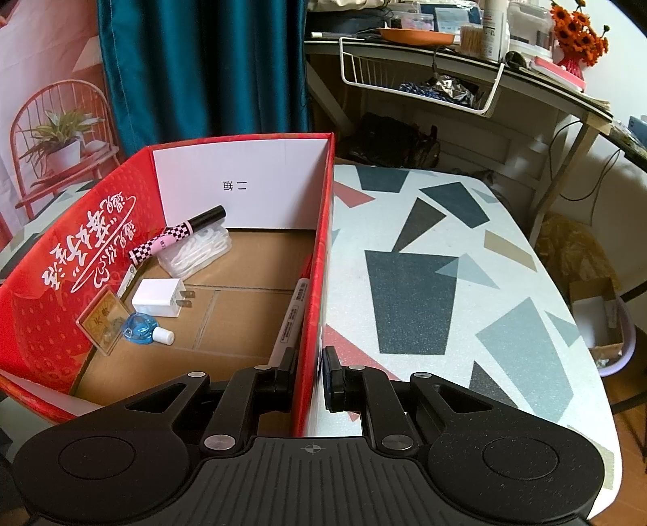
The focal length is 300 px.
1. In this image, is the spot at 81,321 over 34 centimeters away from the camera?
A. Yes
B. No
B.
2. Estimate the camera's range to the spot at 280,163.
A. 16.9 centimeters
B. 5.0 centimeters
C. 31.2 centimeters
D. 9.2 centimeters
C.
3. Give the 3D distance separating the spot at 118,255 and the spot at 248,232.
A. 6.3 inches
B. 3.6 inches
A.
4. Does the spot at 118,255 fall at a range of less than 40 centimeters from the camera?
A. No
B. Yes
B.
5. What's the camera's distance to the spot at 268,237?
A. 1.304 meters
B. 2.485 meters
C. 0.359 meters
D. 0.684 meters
C.
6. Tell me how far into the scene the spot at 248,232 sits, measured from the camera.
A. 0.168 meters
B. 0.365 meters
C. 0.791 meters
B.
